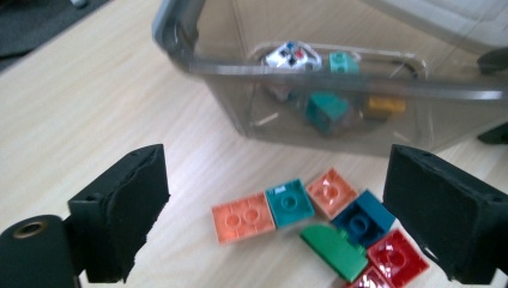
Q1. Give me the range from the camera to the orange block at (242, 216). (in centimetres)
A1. Depth: 21.7 centimetres.

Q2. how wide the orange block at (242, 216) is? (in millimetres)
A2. Looks like 31 millimetres.

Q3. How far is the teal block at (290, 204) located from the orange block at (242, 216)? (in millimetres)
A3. Approximately 42 millimetres.

